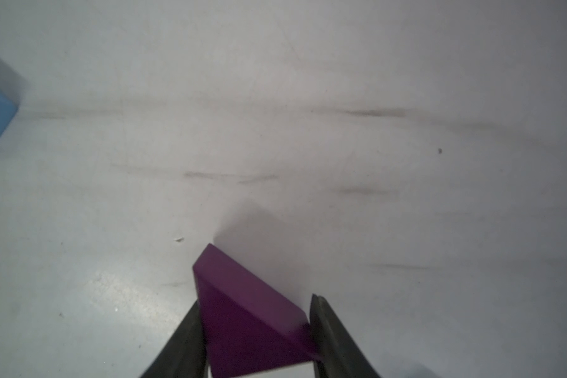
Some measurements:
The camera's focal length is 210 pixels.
Prompt: How far back from the lens is the purple triangle seen at (243, 314)? (Unit: centimeters)
Response: 7.6 centimeters.

Prompt: how much to nudge the hand left or right for the purple triangle seen at (243, 314)
(Unit: centimeters)
Response: 0.8 centimeters to the left.

